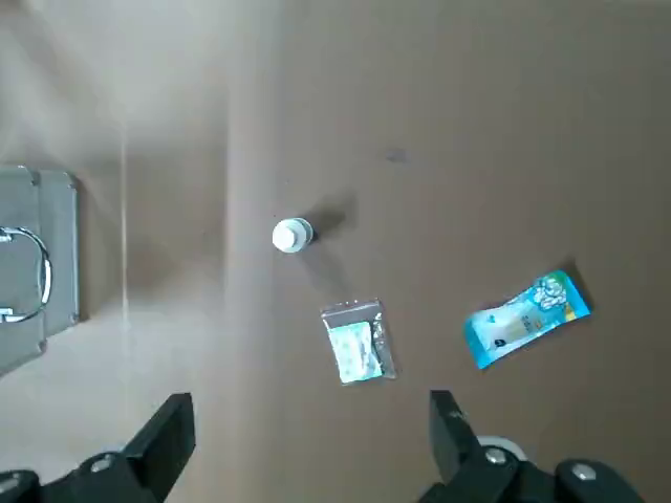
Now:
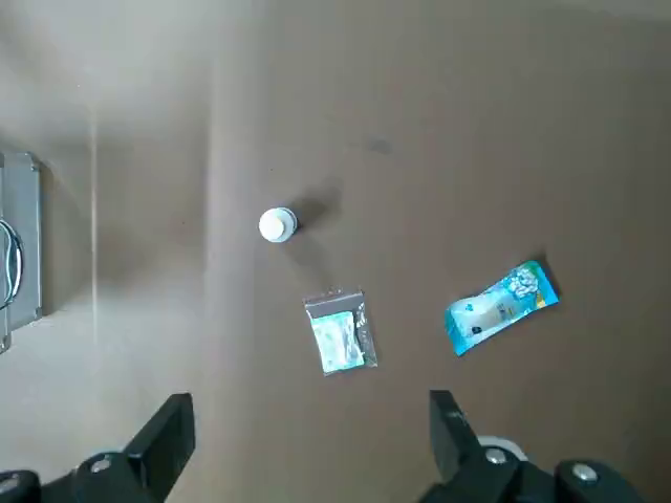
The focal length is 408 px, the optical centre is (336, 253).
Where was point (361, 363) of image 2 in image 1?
[379, 374]
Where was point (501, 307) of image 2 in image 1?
[526, 319]
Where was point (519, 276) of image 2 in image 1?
[545, 286]
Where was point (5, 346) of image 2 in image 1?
[42, 350]
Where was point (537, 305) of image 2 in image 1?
[566, 317]
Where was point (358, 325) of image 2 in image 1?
[375, 335]
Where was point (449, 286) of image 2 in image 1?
[469, 297]
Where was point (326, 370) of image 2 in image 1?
[343, 380]
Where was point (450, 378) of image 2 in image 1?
[471, 391]
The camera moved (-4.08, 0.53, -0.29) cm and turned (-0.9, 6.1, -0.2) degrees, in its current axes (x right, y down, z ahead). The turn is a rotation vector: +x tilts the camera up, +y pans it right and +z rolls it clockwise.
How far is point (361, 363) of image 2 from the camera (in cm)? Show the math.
In image 1: (379, 374)
Lens distortion: small
With the camera's turn undone = (379, 374) rotated by (0.9, -6.1, 0.2) degrees = (335, 366)
Shift in x = 335 - 361 = -26 px
Pixels from centre = 335 - 336 = -1 px
Depth = (focal length · move right - pixels from centre · move ahead) / shift = (408 · (-4.08) - (-1) · (-0.29)) / (-26) = (-1664.64 - 0.29) / (-26) = -1664.93 / (-26) = 64.0 cm
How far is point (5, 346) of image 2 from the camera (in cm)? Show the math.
In image 1: (42, 350)
Lens distortion: small
With the camera's turn undone = (42, 350) rotated by (0.9, -6.1, 0.2) degrees = (-29, 350)
Shift in x = -29 - 5 = -34 px
Pixels from centre = -29 - 336 = -365 px
Depth = (focal length · move right - pixels from centre · move ahead) / shift = (408 · (-4.08) - (-365) · (-0.29)) / (-34) = (-1664.64 - 105.85) / (-34) = -1770.49 / (-34) = 52.1 cm
